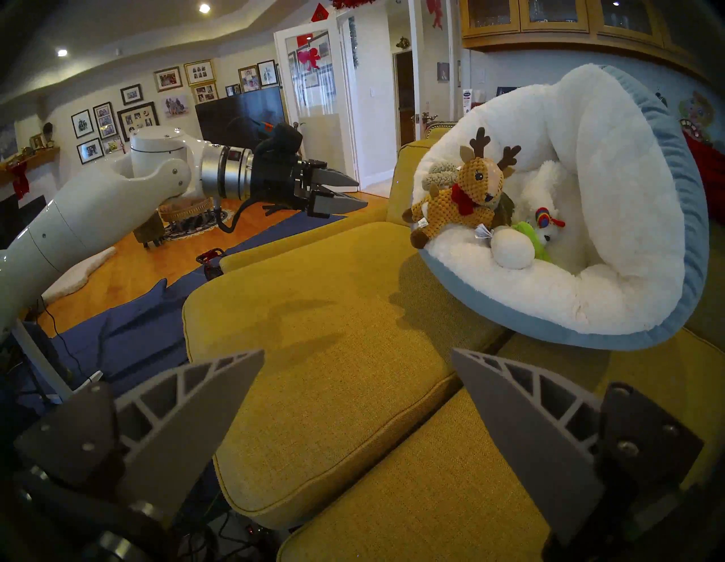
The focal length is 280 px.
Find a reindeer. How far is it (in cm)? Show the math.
Pixel: (469, 203)
Opposite edges: (422, 248), (510, 147)
Size in the image = √((510 − 422)² + (248 − 147)²) = 134 px
Actual size ≈ 20.6 cm
Depth = focal length × actual size ÷ size in the image = 280 × 20.6 ÷ 134 = 43.0 cm
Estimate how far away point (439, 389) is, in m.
0.391
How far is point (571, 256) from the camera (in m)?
0.433
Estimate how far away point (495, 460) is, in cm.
26.7
